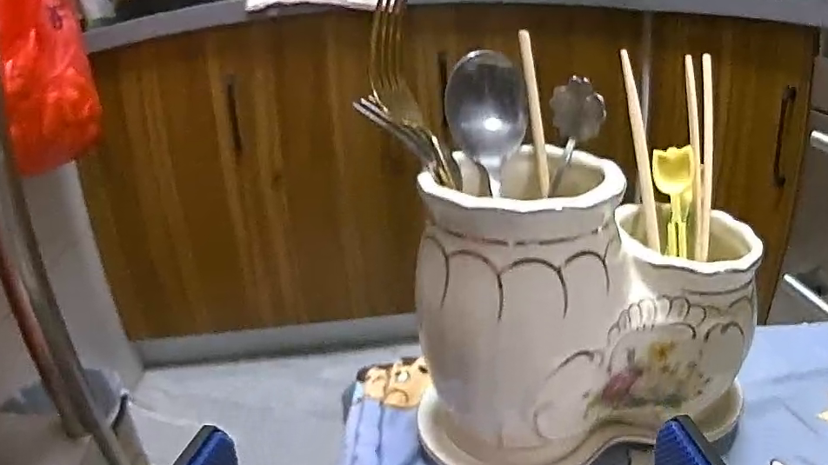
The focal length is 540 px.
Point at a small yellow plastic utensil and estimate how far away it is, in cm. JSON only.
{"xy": [674, 181], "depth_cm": 26.2}
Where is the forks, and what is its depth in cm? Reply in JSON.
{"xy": [400, 116], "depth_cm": 23.0}
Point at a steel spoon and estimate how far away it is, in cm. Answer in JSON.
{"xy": [487, 111], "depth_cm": 22.8}
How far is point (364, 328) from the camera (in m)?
1.21
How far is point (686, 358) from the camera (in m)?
0.23
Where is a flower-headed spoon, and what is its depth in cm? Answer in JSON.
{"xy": [578, 109], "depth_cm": 22.5}
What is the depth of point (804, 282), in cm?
66.4
